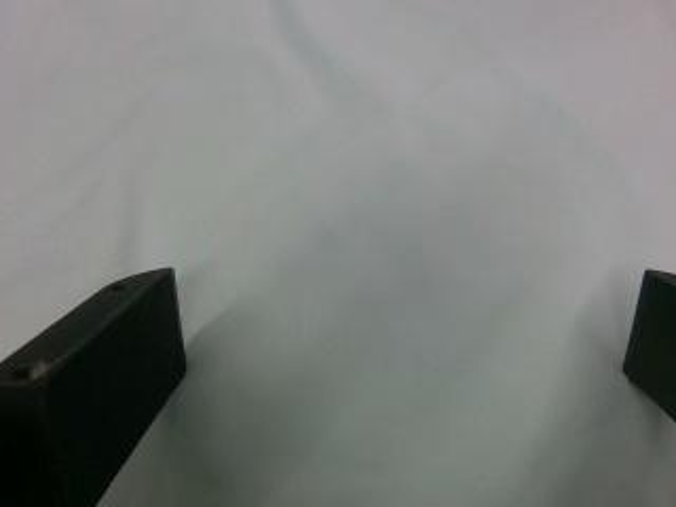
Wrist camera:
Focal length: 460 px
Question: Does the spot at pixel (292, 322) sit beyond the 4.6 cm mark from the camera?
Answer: Yes.

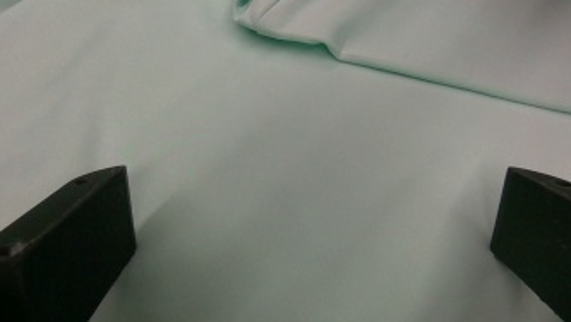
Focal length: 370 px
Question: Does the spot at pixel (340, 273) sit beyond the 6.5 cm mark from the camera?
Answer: Yes.

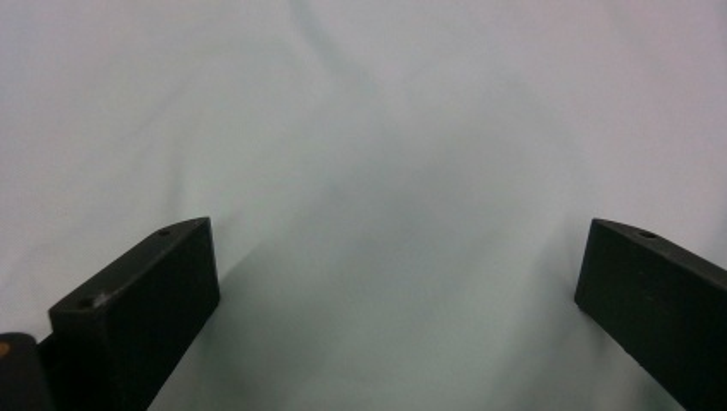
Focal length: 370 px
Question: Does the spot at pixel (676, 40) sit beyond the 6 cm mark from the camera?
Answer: Yes.

